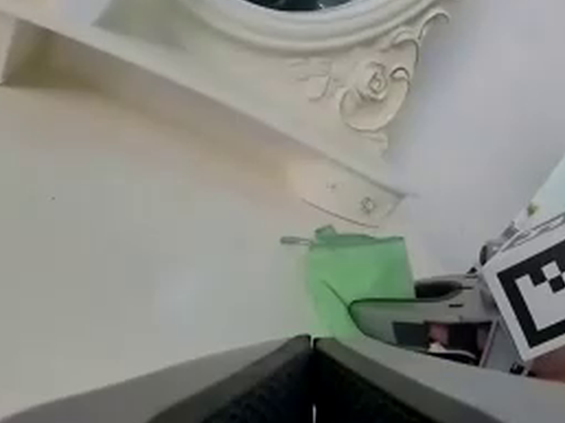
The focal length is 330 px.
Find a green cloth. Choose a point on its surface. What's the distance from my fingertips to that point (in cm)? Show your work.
Where the fingertips would meet: at (325, 331), depth ≈ 11.0 cm
Green cloth: at (347, 268), depth ≈ 28.5 cm
Ahead = object depth − fingertip depth = 28.5 − 11.0 = 17.5 cm
Right of the fingertips ≈ 3.1 cm
Down from the fingertips ≈ 2.6 cm
Distance = √(ahead² + right² + down²) = √(17.5² + 3.1² + 2.6²) = 18.0 cm
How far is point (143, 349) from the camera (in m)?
0.162
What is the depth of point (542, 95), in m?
0.643
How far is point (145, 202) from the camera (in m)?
0.269
